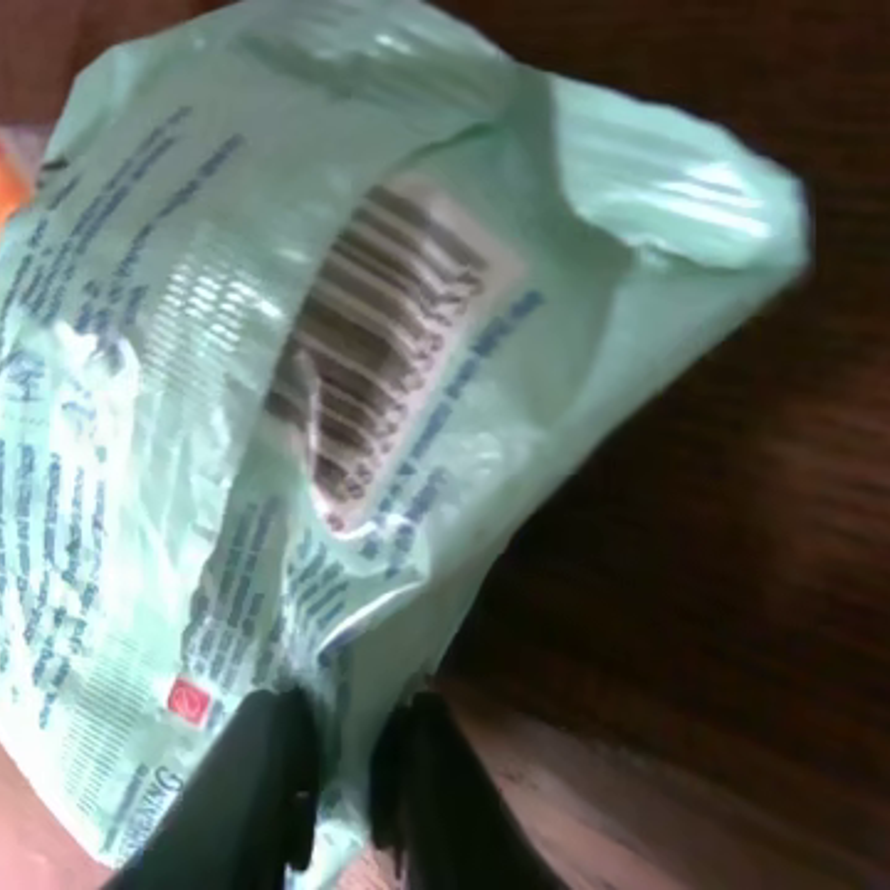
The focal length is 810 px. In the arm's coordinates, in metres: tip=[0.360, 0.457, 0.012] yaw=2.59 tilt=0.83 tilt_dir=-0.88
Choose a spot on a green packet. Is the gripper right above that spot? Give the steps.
Green packet: pixel (377, 250)
Where the gripper would land: (431, 686)
Error right in the picture ≈ 0.019 m, after correcting for the viewing angle (in raw pixels, the point is left of the landing spot)
Error up in the picture ≈ 0.054 m
Picture right, in the arm's axes = (cos(yaw), sin(yaw)) = (cos(2.59), sin(2.59)) = (-0.852, 0.524)
Picture up, in the arm's axes = (-sin(yaw), cos(yaw)) = (-0.524, -0.852)
Move = error right × picture right + error up × picture up = 0.019 × (-0.852, 0.524) + 0.054 × (-0.524, -0.852) = (-0.044, -0.036) m
Target = tip + move = (0.360, 0.457) + (-0.044, -0.036) = (0.316, 0.421) m
Length of the move = √((-0.044)² + (-0.036)²) = 0.057 m
Lined up (within 0.02 m)? 0.057 ≥ 0.02, so no
